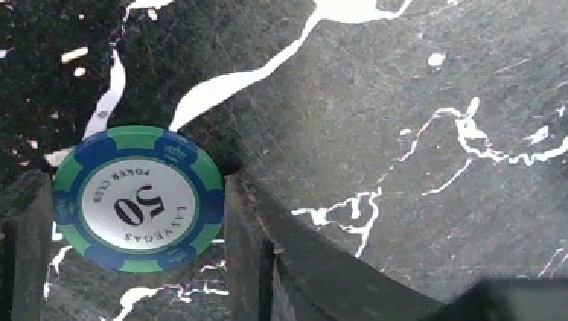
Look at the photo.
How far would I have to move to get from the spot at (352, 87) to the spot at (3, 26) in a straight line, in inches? 2.9 inches
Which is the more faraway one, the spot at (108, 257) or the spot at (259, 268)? the spot at (108, 257)
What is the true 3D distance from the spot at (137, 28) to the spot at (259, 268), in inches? 2.4 inches
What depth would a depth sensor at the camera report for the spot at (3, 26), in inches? 4.9 inches
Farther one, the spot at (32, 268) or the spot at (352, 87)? the spot at (352, 87)
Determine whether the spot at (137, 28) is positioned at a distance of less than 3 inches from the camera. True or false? false
